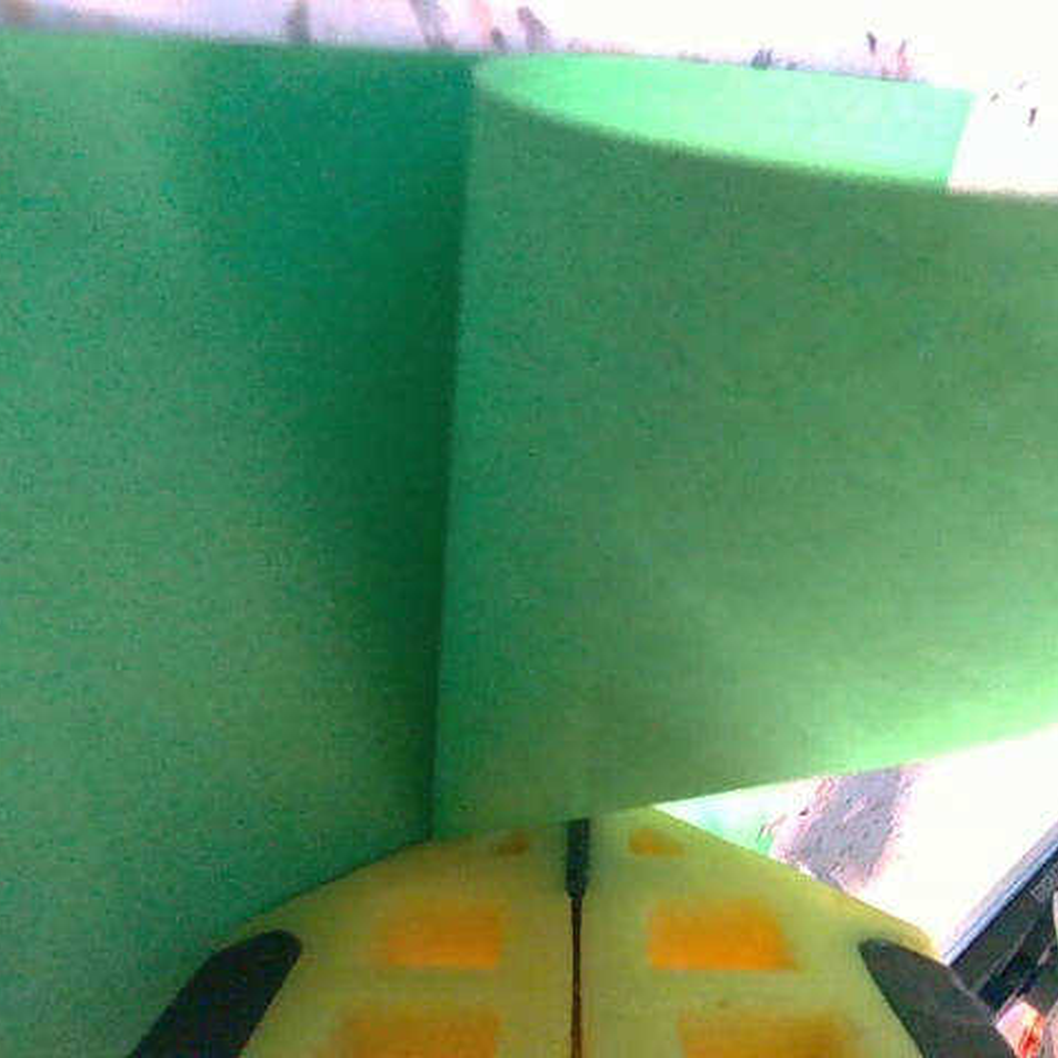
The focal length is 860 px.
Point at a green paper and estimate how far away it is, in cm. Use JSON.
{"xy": [840, 472], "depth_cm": 6.3}
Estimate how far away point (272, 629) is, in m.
0.06
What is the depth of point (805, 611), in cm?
7.0
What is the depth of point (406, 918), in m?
0.07
